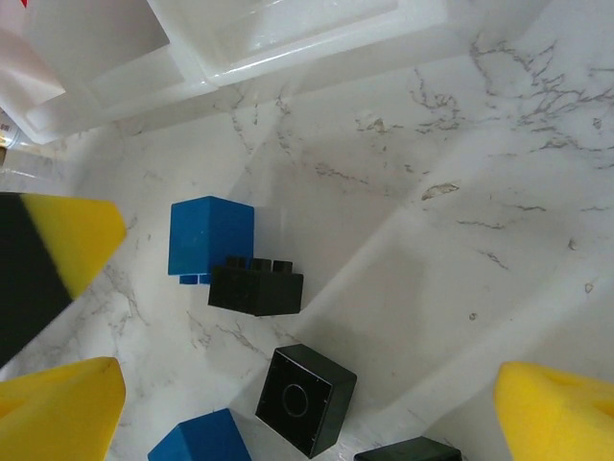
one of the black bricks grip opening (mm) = 36
